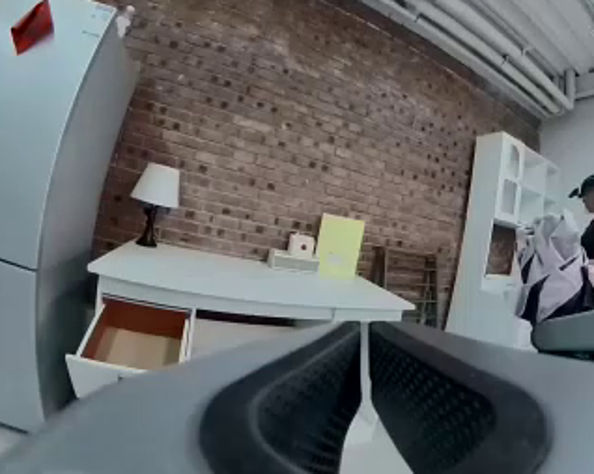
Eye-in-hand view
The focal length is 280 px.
For the spot at x=475, y=172 versus the yellow sheet near x=339, y=245, the deeper object is the spot at x=475, y=172.
Along the camera's viewing axis, the small lamp near x=157, y=191 is 1.19 m out.
The camera is separated from the spot at x=297, y=234 by 1.57 m.
The camera is separated from the spot at x=324, y=92 by 1.51 m.
The spot at x=249, y=321 has a depth from the camera of 1.53 m.
